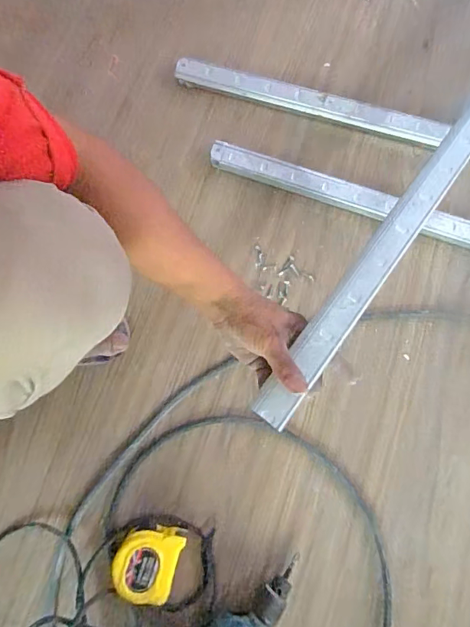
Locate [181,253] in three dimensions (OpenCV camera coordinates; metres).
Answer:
(-0.053, -0.064, 0.433)

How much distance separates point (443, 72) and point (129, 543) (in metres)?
0.852

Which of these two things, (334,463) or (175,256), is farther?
(334,463)

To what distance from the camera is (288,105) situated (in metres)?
0.669

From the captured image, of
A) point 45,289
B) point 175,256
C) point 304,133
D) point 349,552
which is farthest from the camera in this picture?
point 304,133

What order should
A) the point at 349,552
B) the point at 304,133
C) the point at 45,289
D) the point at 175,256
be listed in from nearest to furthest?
the point at 45,289 < the point at 175,256 < the point at 349,552 < the point at 304,133

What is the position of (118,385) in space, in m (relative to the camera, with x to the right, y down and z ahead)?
(-0.166, 0.098, 0.639)

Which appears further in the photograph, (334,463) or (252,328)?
(334,463)

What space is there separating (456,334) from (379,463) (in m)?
0.216

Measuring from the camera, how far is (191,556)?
23.58 inches

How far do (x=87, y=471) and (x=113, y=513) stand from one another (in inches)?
2.59

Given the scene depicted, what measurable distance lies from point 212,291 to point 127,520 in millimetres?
341

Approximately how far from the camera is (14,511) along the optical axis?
602mm

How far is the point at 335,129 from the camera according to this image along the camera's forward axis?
675 millimetres

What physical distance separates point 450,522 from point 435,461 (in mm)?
79

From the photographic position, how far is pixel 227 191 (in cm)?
66.6

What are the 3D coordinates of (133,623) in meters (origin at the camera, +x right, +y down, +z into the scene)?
(-0.121, 0.370, 0.571)

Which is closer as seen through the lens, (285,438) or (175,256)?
(175,256)

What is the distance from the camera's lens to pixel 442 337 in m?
0.632

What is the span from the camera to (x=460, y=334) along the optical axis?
24.75 inches

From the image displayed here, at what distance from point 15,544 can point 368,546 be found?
46.5 centimetres

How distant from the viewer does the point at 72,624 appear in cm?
52.6

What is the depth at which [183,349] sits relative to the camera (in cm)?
63.7
